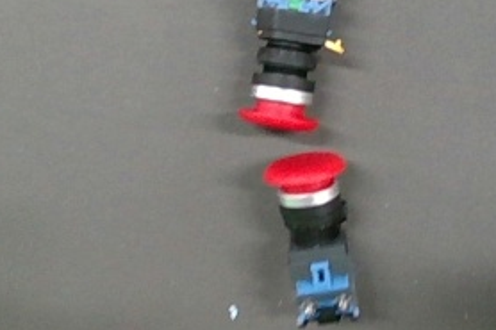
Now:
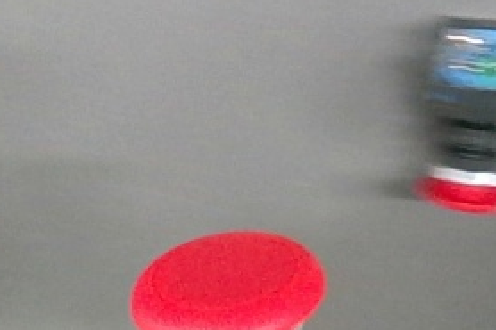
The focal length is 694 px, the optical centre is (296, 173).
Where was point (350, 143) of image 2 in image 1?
[181, 70]
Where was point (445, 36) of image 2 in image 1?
out of view
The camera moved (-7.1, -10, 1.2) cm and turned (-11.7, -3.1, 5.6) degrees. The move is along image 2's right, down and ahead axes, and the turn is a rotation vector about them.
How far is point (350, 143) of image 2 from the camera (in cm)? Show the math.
Same point in image 1: (181, 70)
Lens distortion: small
Corrected for the turn = (181, 70) rotated by (11.7, 3.1, -5.6) degrees = (197, -69)
Parallax in y = -69 - 143 = -212 px
Pixels from centre = -69 - 173 = -242 px
Depth = (focal length * move down - pixels from centre * move ahead) / parallax = (694 * (-10) - (-242) * 1.2) / (-212) = (-6940 - (-290.4)) / (-212) = -6649.6 / (-212) = 31.4 cm
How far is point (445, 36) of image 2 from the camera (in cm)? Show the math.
Same point in image 1: out of view, so can't triangulate
Estimated depth: about 27.1 cm
